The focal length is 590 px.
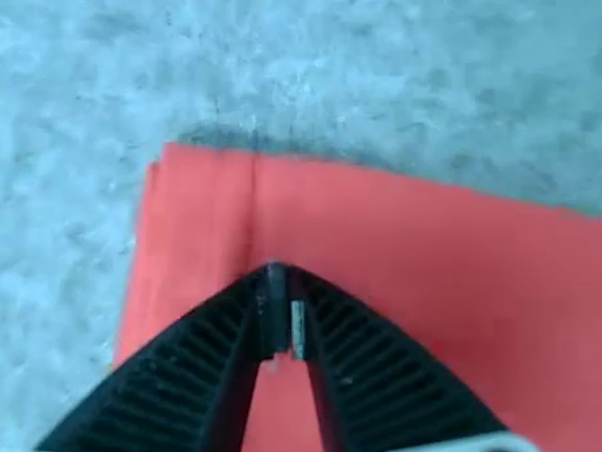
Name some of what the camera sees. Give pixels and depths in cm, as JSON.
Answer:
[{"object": "red cloth", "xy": [470, 286], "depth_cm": 13.0}]

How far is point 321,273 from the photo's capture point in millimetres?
126

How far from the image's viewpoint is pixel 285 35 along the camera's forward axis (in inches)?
4.43

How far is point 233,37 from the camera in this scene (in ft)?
0.368

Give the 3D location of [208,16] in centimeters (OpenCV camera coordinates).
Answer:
(-1.8, -4.0, 11.0)

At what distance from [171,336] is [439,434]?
0.154 ft

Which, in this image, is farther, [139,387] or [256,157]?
[256,157]

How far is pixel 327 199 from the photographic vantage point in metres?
0.122

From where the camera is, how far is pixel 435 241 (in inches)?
4.97

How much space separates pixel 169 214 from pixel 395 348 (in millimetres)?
52

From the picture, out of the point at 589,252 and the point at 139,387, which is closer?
the point at 139,387

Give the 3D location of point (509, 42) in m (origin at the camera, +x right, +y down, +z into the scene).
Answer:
(0.041, -0.036, 0.115)

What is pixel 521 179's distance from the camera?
124 mm

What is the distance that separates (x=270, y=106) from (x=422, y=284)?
0.164 feet

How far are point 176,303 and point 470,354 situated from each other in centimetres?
6.6

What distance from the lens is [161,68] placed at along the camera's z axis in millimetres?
113

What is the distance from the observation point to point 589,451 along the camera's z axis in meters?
0.144
